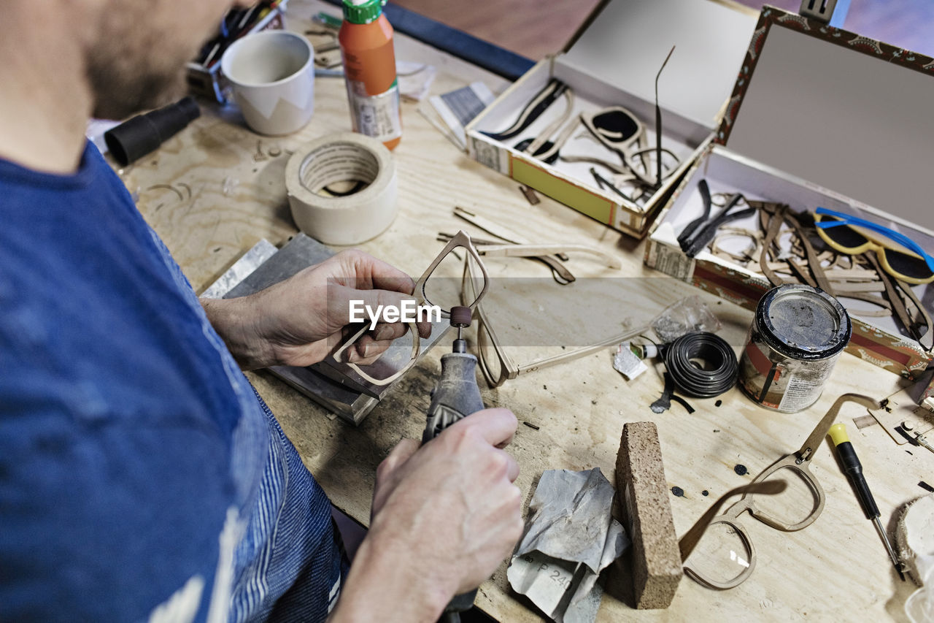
**Question:** How much farther than the scrap wood piece at <648, 516> is the roll of masking tape at <338, 204> from the camera? (Unit: cm) A rough figure will do. Number only.
**Answer:** 20

**Question:** closer to camera: the white ceramic mug or the yellow-handled screwdriver?
**Answer:** yellow-handled screwdriver

**Question:** How far away from the viewer does the point at <430, 137> sit? (Unit: cm) A rough figure will do. Number only.
**Answer:** 97

**Question:** Determine whether the metal paint can is located at a distance greater than 100cm from the camera. Reply YES or NO.
**Answer:** NO

**Question:** How far away from the viewer does the paint can lid sit? (Unit: cm) A rough figure will do. Number only.
**Answer:** 69

